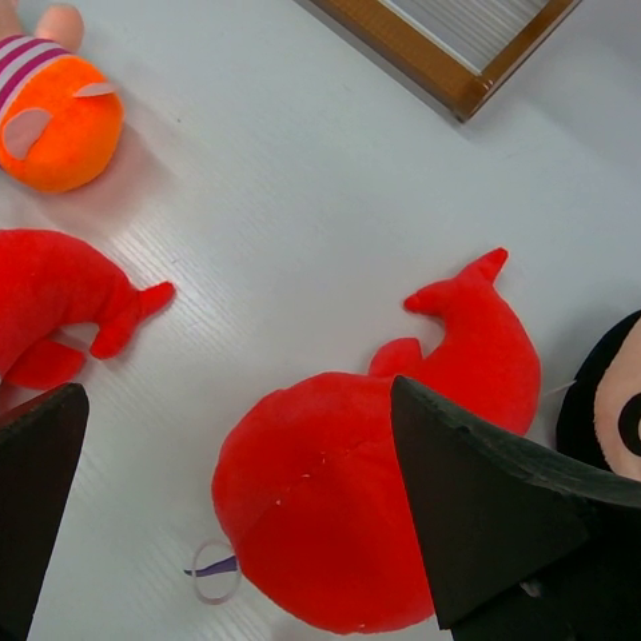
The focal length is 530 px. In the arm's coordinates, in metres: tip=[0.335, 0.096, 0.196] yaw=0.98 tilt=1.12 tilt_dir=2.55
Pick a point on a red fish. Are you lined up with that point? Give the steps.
Red fish: at (310, 494)
Spot straight below the gripper: (245, 418)
Gap right in the image ~ 0.027 m
Gap up in the image ~ -0.033 m
Image right, in the arm's axes = (cos(yaw), sin(yaw)) = (cos(0.98), sin(0.98)) = (0.557, 0.830)
Image up, in the arm's axes = (-sin(yaw), cos(yaw)) = (-0.830, 0.557)
Move = gap right * image right + gap up * image up = 0.027 * (0.557, 0.830) + (-0.033) * (-0.830, 0.557) = (0.042, 0.004) m
Target = tip + move = (0.335, 0.096) + (0.042, 0.004) = (0.377, 0.100) m
Distance to move = sqrt(0.042**2 + 0.004**2) = 0.042 m
Lined up (within 0.02 m)? 0.042 >= 0.02, so no
